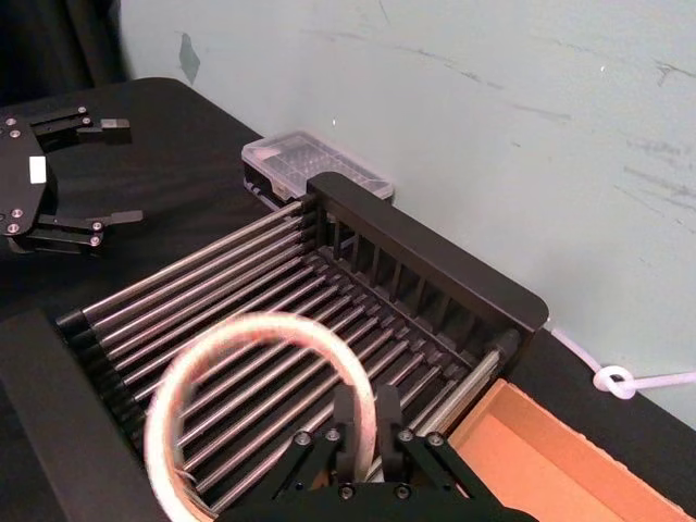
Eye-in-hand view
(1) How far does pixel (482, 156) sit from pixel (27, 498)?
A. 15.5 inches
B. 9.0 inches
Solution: A. 15.5 inches
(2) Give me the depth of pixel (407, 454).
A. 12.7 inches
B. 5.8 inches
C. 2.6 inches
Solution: B. 5.8 inches
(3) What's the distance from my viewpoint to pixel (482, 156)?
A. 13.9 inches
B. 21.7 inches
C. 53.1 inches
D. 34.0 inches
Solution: A. 13.9 inches
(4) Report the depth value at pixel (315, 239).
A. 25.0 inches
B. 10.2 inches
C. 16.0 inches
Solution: C. 16.0 inches
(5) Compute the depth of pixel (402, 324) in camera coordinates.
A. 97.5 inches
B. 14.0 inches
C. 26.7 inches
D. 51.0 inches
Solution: B. 14.0 inches
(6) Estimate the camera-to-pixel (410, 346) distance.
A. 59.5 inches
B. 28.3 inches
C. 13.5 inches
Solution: C. 13.5 inches
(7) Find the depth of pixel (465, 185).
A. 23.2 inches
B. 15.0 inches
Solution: B. 15.0 inches
